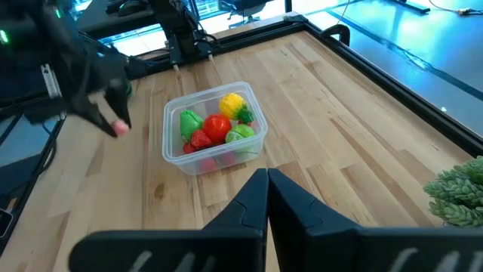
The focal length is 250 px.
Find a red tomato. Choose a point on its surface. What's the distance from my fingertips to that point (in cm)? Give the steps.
Where the fingertips would meet: pixel (268, 177), depth: about 10.9 cm
Red tomato: pixel (216, 125), depth: about 43.2 cm
Forward = object depth - fingertip depth = 43.2 - 10.9 = 32.3 cm
Right of the fingertips: about -5.9 cm
Down from the fingertips: about -3.8 cm
Total distance = sqrt(forward^2 + right^2 + down^2) = sqrt(32.3^2 + (-5.9)^2 + (-3.8)^2) = 33.1 cm
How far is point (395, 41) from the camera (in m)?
2.350
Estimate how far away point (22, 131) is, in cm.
60.0
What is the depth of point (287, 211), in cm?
7.0
